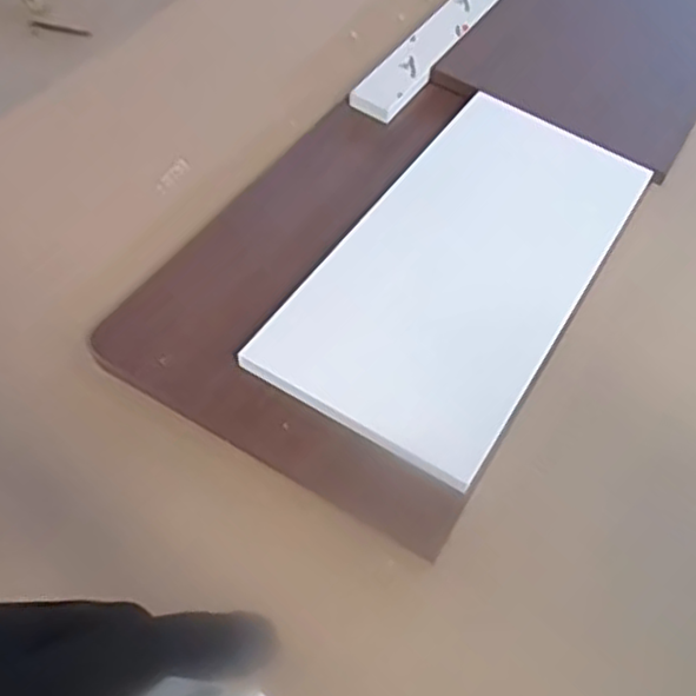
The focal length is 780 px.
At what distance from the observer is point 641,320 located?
0.735 metres

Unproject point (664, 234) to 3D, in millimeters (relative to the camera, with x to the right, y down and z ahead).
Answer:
(328, -118, 779)

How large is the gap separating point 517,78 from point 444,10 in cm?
13.6

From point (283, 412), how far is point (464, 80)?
0.484 meters

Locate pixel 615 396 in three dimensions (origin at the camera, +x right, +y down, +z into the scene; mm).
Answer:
(260, 47, 736)

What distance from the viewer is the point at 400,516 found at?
0.611m

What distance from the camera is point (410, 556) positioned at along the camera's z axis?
616 mm

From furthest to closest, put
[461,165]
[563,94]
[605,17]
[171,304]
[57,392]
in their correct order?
[605,17], [563,94], [461,165], [171,304], [57,392]

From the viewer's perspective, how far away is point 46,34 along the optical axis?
225.2 cm

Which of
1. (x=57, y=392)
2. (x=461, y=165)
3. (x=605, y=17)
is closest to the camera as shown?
(x=57, y=392)

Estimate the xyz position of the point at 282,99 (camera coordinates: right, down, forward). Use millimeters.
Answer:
(-74, -284, 905)

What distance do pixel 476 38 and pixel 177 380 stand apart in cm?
57.6

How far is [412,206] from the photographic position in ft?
2.546

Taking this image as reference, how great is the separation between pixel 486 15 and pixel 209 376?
609 mm

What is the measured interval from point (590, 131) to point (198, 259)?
471 millimetres

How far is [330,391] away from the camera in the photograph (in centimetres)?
66.4

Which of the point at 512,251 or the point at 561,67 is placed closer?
the point at 512,251

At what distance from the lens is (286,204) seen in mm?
776

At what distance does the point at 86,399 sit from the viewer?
0.642 metres

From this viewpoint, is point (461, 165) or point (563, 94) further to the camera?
point (563, 94)

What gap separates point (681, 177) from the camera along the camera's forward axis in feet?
2.697

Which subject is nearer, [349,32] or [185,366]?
[185,366]

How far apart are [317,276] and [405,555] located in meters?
0.263
